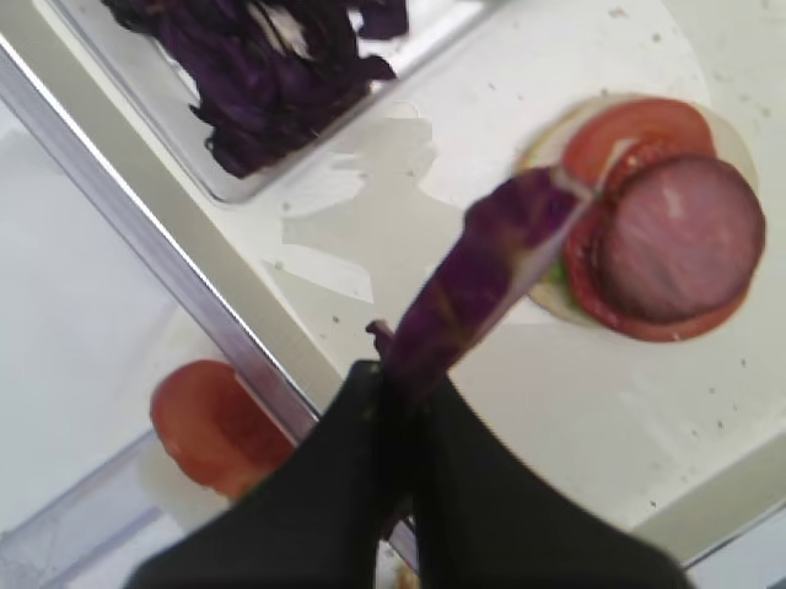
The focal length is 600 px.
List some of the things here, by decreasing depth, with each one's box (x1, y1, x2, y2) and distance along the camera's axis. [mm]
1. clear plastic container: [0, 0, 786, 562], 264 mm
2. clear plastic container: [0, 99, 221, 589], 250 mm
3. white tray: [42, 0, 489, 202], 231 mm
4. round bread slice: [516, 94, 758, 325], 230 mm
5. red tomato slice: [564, 205, 747, 342], 217 mm
6. red tomato slice: [561, 98, 716, 189], 212 mm
7. red tomato slice: [151, 361, 294, 499], 207 mm

